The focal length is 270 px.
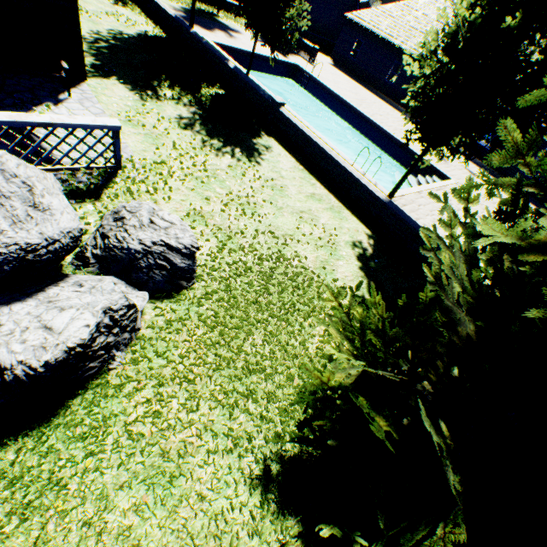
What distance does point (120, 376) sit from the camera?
3635mm

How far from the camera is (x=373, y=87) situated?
26.5 meters

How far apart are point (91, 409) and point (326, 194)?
26.7 feet

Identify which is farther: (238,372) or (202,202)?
(202,202)

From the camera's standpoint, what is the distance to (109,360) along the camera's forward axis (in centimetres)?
362

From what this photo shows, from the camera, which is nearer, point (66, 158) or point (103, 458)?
point (103, 458)

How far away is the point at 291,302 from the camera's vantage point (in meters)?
5.43

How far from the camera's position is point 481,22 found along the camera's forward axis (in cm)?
633

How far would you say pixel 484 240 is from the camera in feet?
6.84

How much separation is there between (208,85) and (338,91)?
1275 cm

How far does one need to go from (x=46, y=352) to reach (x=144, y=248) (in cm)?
190

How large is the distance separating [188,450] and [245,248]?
12.6 ft

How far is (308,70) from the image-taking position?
20984 mm

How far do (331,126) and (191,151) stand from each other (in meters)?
15.8

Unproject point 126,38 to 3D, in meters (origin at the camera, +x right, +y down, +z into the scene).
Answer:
(-6.29, -10.04, 11.66)

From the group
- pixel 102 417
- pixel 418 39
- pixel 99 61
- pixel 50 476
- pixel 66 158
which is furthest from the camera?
pixel 418 39

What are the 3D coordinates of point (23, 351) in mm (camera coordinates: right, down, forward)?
(-2633, 824, 2881)

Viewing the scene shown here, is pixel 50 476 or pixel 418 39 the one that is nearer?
pixel 50 476

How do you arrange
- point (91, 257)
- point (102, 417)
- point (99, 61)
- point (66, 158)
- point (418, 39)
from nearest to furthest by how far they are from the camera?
1. point (102, 417)
2. point (91, 257)
3. point (66, 158)
4. point (99, 61)
5. point (418, 39)

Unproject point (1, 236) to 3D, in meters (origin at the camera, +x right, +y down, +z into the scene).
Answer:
(-3.07, -0.42, 3.08)

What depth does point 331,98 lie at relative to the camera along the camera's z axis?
19.5 m

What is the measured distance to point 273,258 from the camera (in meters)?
6.16

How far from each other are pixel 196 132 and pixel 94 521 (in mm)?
9104
